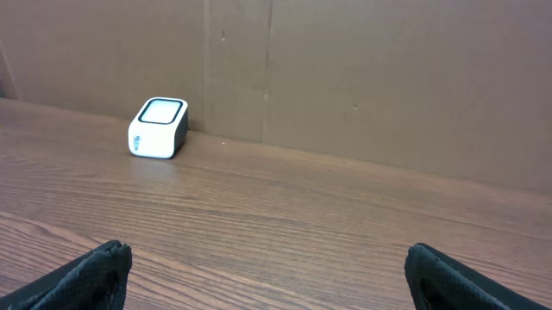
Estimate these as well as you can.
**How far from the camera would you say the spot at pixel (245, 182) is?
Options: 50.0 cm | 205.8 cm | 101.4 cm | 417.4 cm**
50.0 cm

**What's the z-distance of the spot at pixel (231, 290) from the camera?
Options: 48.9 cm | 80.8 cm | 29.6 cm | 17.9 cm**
29.6 cm

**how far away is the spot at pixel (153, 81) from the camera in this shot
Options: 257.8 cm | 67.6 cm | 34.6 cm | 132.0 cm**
67.6 cm

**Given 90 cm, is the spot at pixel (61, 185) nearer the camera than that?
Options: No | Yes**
Yes

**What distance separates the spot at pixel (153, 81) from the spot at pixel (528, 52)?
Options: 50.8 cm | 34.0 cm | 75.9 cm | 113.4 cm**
75.9 cm

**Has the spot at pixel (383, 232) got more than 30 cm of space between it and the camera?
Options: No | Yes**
Yes

